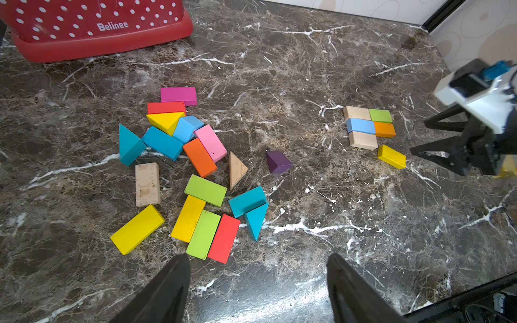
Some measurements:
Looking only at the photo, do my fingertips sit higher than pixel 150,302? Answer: yes
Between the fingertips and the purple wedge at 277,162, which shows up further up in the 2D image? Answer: the purple wedge at 277,162
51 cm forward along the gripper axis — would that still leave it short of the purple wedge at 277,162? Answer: no
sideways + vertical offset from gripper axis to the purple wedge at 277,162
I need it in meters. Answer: right 0.036 m, then down 0.053 m
